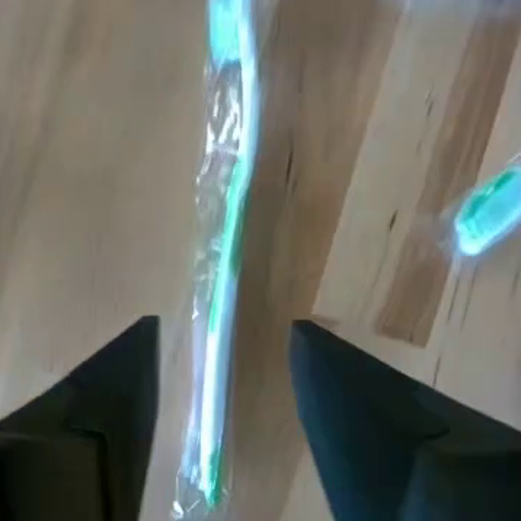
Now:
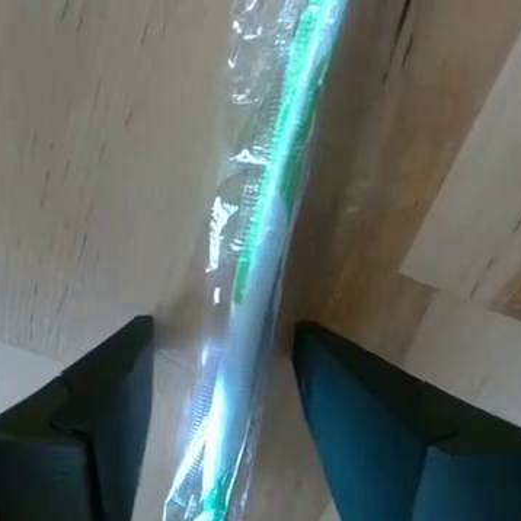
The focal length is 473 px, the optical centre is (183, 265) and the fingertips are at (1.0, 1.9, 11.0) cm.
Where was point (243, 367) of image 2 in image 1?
[220, 376]
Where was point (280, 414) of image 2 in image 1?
[247, 414]
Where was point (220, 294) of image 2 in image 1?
[201, 328]
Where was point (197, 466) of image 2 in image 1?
[197, 434]
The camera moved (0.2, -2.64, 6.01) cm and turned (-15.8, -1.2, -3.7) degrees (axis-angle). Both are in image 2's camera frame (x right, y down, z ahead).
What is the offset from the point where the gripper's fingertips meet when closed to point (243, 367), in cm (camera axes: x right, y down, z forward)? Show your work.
Same point in image 1: (220, 376)
Lens distortion: small
Corrected for the turn = (220, 376) rotated by (15.8, 1.2, 3.7) degrees = (226, 246)
Parallax in y = 246 - 367 = -121 px
Pixels from centre = 246 - 265 = -19 px
Depth = (focal length * move down - pixels from centre * move ahead) / parallax = (473 * (-2.64) - (-19) * 6.01) / (-121) = (-1248.72 - (-114.19)) / (-121) = -1134.53 / (-121) = 9.4 cm
Right of the camera = (x - centre x) * depth / focal length = (243 - 183) * 9.4 / 473 = 1.2 cm
Down from the camera = (y - centre y) * depth / focal length = (367 - 265) * 9.4 / 473 = 2.0 cm
From the fingertips = (right, down, depth) - fingertips = (1.2, 2.0, 9.4) - (1.0, 1.9, 11.0) = (0.2, 0.1, -1.6) cm
Between the fingers? yes
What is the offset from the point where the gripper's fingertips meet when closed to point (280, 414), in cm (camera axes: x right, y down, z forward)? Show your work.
Same point in image 1: (247, 414)
Lens distortion: small
Corrected for the turn = (247, 414) rotated by (15.8, 1.2, 3.7) degrees = (249, 283)
Parallax in y = 283 - 414 = -131 px
Pixels from centre = 283 - 265 = 18 px
Depth = (focal length * move down - pixels from centre * move ahead) / parallax = (473 * (-2.64) - 18 * 6.01) / (-131) = (-1248.72 - 108.18) / (-131) = -1356.9 / (-131) = 10.4 cm
Right of the camera = (x - centre x) * depth / focal length = (280 - 183) * 10.4 / 473 = 2.1 cm
Down from the camera = (y - centre y) * depth / focal length = (414 - 265) * 10.4 / 473 = 3.3 cm
From the fingertips = (right, down, depth) - fingertips = (2.1, 3.3, 10.4) - (1.0, 1.9, 11.0) = (1.1, 1.4, -0.6) cm
Between the fingers? maybe
